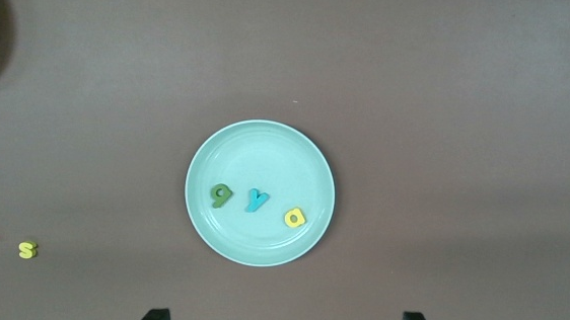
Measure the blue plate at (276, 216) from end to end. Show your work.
True span ≈ 19.8 cm
Edge pixels: (186, 193), (334, 193)
Span in the image = 334 - 186 = 148 px
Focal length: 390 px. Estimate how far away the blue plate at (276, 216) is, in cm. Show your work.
Distance = focal length × true span / span in the image = 390 × 19.8 / 148 = 52.2 cm
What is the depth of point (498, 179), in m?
0.527
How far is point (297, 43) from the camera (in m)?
0.507
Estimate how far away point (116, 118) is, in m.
0.533
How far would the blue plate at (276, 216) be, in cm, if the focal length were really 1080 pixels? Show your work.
Distance = focal length × true span / span in the image = 1080 × 19.8 / 148 = 144.5 cm
